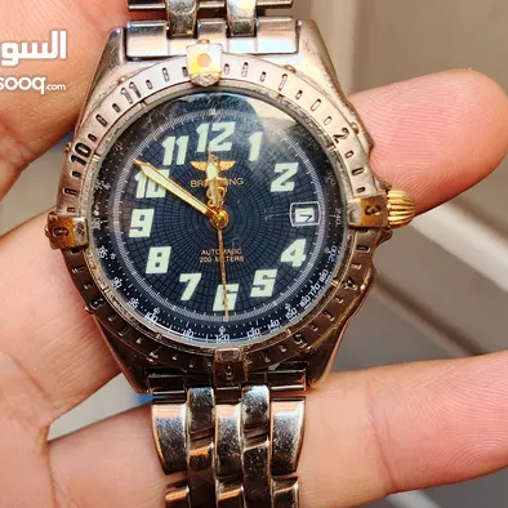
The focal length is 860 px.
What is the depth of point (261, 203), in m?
0.105
